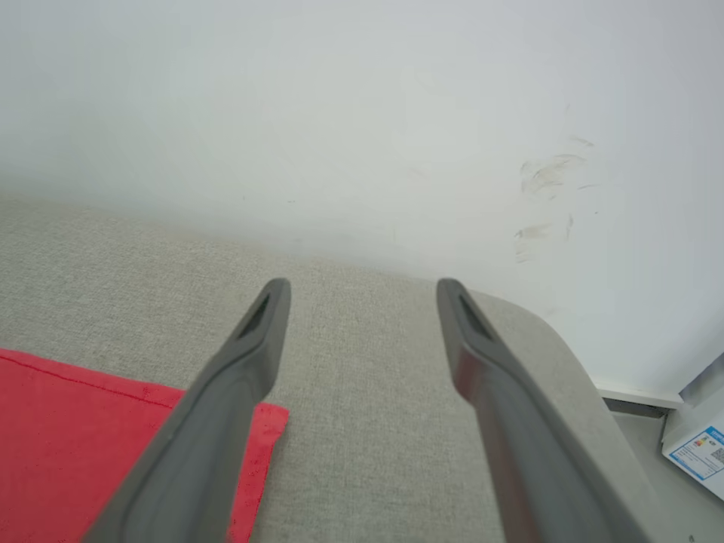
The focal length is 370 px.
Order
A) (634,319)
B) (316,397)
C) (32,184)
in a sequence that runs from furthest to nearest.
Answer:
(634,319) > (32,184) > (316,397)

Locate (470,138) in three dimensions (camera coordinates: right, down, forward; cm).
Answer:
(14.2, -17.6, 48.4)

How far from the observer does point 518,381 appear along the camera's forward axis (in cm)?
7.4

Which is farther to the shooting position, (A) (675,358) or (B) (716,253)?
(A) (675,358)

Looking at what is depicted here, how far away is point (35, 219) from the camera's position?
1.119 feet

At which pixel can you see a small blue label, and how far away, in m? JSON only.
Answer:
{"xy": [710, 452], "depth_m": 0.674}

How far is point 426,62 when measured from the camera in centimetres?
43.7

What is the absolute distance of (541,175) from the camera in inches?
19.97

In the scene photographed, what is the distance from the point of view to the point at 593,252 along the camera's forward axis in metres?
0.57

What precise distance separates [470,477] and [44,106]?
2.154 feet

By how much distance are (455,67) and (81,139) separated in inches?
20.05

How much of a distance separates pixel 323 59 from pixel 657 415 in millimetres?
963

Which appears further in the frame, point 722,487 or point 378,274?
point 722,487

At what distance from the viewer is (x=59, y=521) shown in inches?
6.38

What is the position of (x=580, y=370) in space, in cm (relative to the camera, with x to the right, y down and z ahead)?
(21.8, 9.9, 37.0)

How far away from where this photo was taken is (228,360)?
0.255 feet

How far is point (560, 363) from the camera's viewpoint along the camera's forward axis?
1.200 ft

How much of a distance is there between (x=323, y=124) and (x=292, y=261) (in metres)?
0.21

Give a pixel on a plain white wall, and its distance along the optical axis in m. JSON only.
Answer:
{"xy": [329, 114], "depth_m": 0.473}
